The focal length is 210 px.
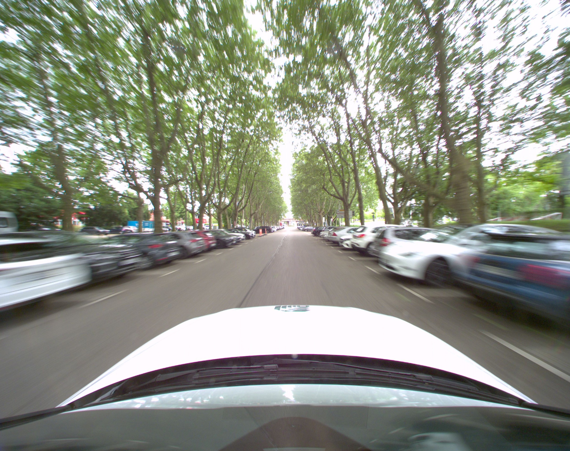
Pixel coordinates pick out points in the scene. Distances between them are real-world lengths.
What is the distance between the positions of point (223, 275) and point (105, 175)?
999 inches

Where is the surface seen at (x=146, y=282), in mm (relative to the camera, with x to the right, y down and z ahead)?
(-4007, 1618, 6008)

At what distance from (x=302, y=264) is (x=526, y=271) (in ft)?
19.4

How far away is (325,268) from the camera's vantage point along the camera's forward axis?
23.7 ft

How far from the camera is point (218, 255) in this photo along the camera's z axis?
11.7 metres

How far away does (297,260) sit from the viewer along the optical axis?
907 centimetres

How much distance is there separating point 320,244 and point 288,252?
515cm

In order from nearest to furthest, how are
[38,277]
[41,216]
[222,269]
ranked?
1. [38,277]
2. [222,269]
3. [41,216]

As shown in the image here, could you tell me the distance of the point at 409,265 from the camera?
553cm

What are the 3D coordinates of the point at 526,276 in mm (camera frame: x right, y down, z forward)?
(3658, 795, 3286)

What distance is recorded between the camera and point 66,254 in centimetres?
431

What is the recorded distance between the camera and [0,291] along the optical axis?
10.8 ft

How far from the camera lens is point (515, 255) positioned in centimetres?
345

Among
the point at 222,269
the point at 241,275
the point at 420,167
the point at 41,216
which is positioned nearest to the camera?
the point at 241,275

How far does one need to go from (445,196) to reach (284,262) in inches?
344

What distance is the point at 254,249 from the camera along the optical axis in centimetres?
1401

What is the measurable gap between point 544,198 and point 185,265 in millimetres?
52005

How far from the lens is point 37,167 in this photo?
60.7ft

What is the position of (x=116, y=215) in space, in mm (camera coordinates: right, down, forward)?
(-34893, -1654, 43081)

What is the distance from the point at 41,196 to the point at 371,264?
44526 mm

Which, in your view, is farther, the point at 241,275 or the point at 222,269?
the point at 222,269

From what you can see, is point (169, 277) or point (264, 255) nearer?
point (169, 277)

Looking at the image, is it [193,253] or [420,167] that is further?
[420,167]
